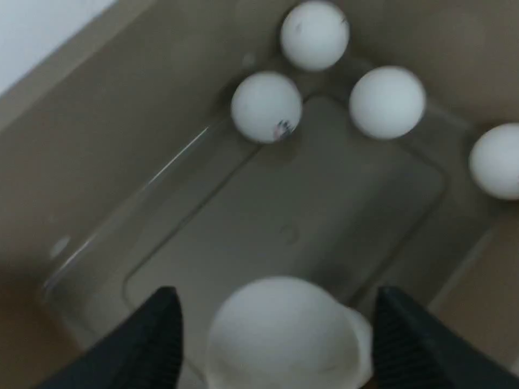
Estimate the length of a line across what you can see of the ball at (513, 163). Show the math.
Physical span ~ 4.1 cm
Edges: (513, 123), (513, 199)
Span in pixels = 199 - 123 = 76 px
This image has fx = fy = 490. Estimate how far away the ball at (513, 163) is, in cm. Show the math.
Depth = focal length * physical span / span in pixels = 490 * 4.1 / 76 = 26.4 cm
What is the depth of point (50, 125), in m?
0.225
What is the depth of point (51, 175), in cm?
24.1
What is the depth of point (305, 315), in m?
0.116
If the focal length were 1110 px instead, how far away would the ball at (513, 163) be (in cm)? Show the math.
Depth = focal length * physical span / span in pixels = 1110 * 4.1 / 76 = 59.9 cm
